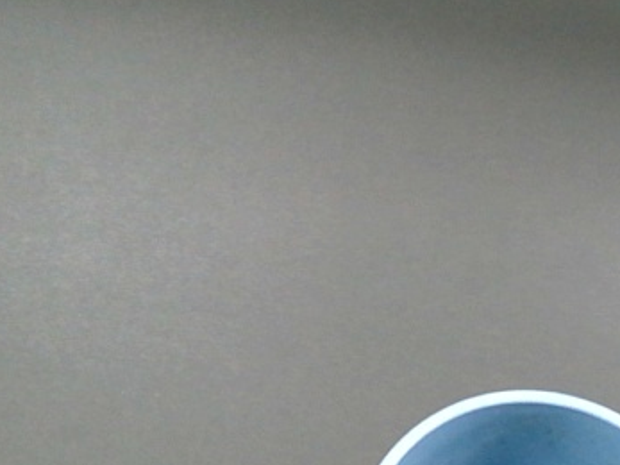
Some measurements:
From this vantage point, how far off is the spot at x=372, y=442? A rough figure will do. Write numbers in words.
Thirteen inches
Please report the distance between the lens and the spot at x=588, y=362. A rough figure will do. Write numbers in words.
Thirteen inches
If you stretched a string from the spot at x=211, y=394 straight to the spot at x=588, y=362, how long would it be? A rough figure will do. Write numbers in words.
Seven inches
